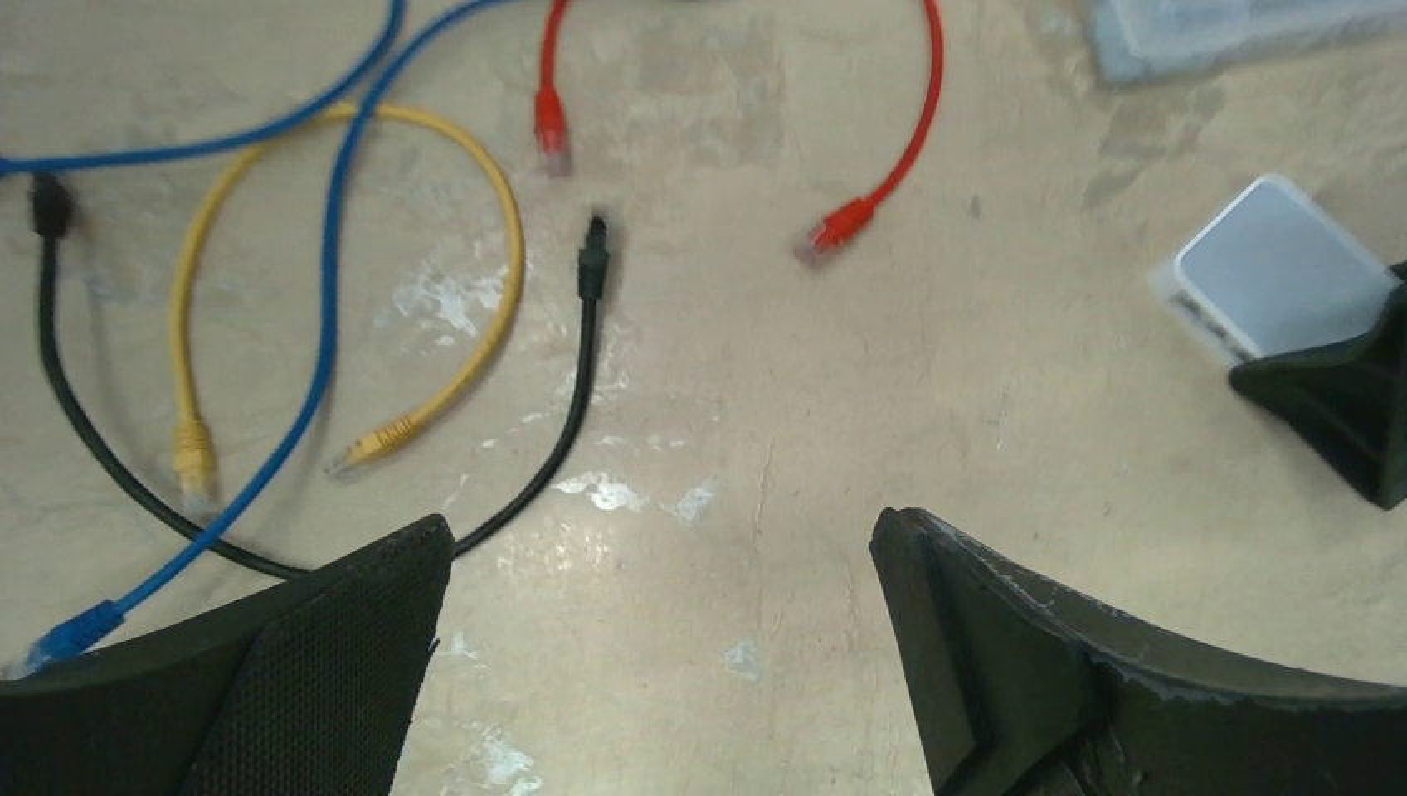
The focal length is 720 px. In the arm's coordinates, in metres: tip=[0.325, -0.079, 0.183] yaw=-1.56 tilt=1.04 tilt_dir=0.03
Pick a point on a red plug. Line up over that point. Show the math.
Red plug: at (550, 123)
Going straight down, the gripper lands at: (703, 536)
Error right in the image ≈ -0.073 m
Error up in the image ≈ 0.189 m
Image right, in the arm's axes = (cos(yaw), sin(yaw)) = (cos(-1.56), sin(-1.56)) = (0.011, -1.000)
Image up, in the arm's axes = (-sin(yaw), cos(yaw)) = (1.000, 0.011)
Move = error right × image right + error up × image up = -0.073 × (0.011, -1.000) + 0.189 × (1.000, 0.011) = (0.188, 0.075) m
Target = tip + move = (0.325, -0.079) + (0.188, 0.075) = (0.513, -0.004) m
Length of the move = √(0.188² + 0.075²) = 0.202 m
Lined up already (within 0.02 m)? 0.202 ≥ 0.02, so no
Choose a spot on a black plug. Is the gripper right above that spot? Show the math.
Black plug: at (50, 199)
Going straight down, the gripper lands at: (703, 536)
Error right in the image ≈ -0.303 m
Error up in the image ≈ 0.150 m
Image right, in the arm's axes = (cos(yaw), sin(yaw)) = (cos(-1.56), sin(-1.56)) = (0.011, -1.000)
Image up, in the arm's axes = (-sin(yaw), cos(yaw)) = (1.000, 0.011)
Move = error right × image right + error up × image up = -0.303 × (0.011, -1.000) + 0.150 × (1.000, 0.011) = (0.147, 0.305) m
Target = tip + move = (0.325, -0.079) + (0.147, 0.305) = (0.472, 0.226) m
Length of the move = √(0.147² + 0.305²) = 0.339 m
Lined up (within 0.02 m)? 0.339 ≥ 0.02, so no
